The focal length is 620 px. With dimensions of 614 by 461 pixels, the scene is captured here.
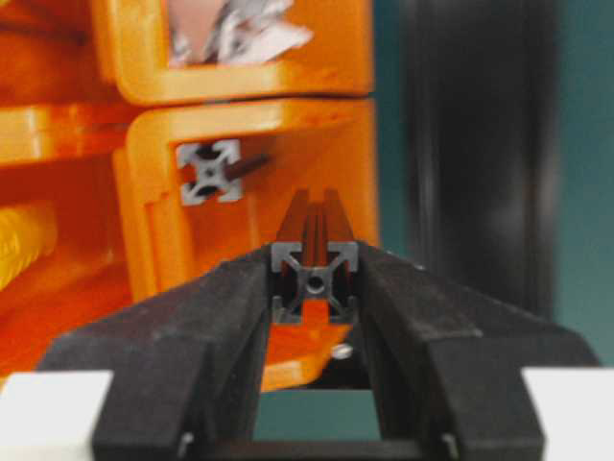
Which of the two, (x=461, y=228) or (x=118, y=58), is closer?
(x=118, y=58)

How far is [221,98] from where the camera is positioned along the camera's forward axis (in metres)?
0.206

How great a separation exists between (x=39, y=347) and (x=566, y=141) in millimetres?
272

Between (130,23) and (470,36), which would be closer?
(130,23)

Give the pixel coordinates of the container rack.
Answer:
(289, 133)

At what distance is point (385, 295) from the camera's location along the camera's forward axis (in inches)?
4.53

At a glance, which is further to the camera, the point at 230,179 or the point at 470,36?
the point at 470,36

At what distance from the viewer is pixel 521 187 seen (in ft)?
1.080

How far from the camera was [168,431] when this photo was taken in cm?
7.1

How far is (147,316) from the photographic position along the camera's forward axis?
96 millimetres

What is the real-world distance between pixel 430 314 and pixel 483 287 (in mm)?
258

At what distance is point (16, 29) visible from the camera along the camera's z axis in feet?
0.964

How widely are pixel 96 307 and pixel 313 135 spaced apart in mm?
145

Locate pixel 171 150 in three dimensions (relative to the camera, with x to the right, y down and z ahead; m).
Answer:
(-0.043, -0.029, 0.205)

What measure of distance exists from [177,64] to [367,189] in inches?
5.74

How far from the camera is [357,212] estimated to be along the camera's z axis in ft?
1.127

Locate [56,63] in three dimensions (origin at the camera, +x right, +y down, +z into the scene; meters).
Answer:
(-0.131, -0.093, 0.329)

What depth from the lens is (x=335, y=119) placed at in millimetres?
281
